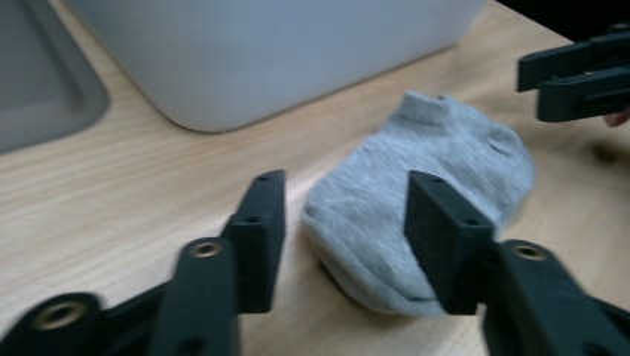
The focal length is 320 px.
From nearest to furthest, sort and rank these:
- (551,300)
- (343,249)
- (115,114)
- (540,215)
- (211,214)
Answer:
(551,300)
(343,249)
(211,214)
(115,114)
(540,215)

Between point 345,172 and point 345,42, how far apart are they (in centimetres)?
7.4

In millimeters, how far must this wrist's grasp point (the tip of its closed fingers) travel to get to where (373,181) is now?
41

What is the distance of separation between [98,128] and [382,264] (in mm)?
139

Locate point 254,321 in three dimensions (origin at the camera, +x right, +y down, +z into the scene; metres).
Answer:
(-0.020, 0.049, 0.109)

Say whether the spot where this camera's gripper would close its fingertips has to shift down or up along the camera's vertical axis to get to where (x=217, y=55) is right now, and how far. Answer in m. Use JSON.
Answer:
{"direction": "up", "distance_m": 0.055}

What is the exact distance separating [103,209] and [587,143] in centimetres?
31.5

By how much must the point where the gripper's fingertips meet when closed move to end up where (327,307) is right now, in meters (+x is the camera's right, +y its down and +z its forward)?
(-0.006, 0.041, 0.005)

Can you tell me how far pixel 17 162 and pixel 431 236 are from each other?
0.156 meters

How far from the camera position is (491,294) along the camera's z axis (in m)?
0.069

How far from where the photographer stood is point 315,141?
175mm

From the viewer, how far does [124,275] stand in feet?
0.357

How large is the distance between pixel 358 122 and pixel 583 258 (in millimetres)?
137

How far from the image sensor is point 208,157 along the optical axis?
0.151 meters

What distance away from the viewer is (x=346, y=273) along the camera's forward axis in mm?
103

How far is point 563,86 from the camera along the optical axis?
0.174 metres

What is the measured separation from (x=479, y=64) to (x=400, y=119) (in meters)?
0.166

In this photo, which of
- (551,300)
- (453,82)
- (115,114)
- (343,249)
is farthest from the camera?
(453,82)

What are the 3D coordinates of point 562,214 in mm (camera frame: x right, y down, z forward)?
(142, 21, 182)

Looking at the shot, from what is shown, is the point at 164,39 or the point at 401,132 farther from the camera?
the point at 401,132

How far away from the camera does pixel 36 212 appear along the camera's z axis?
0.116 meters

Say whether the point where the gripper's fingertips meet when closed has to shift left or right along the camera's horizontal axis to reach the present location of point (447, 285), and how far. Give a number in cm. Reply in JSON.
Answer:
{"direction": "right", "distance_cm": 2.1}

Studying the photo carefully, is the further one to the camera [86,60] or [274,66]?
[86,60]

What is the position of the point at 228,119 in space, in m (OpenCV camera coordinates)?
(-0.041, -0.028, 0.156)

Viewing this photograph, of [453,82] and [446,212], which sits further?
[453,82]

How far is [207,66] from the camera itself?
128mm

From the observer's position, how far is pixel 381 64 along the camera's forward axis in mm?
220
